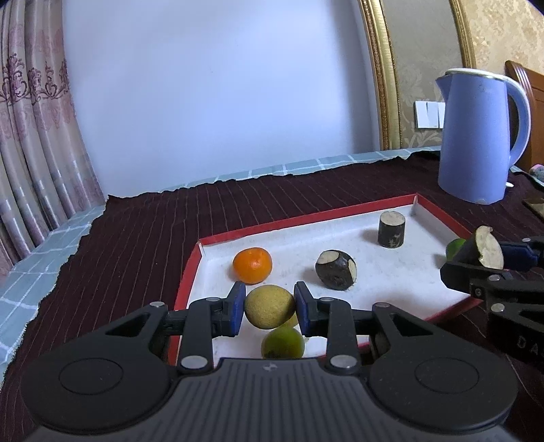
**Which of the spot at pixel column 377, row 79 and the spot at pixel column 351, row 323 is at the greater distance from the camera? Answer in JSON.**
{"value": "spot at pixel column 377, row 79"}

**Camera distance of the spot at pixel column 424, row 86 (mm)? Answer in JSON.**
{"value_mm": 612}

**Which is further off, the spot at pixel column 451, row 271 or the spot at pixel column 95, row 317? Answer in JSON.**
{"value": "spot at pixel column 95, row 317"}

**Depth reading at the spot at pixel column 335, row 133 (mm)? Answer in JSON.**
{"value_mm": 839}

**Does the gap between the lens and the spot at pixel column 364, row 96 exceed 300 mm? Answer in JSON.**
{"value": true}

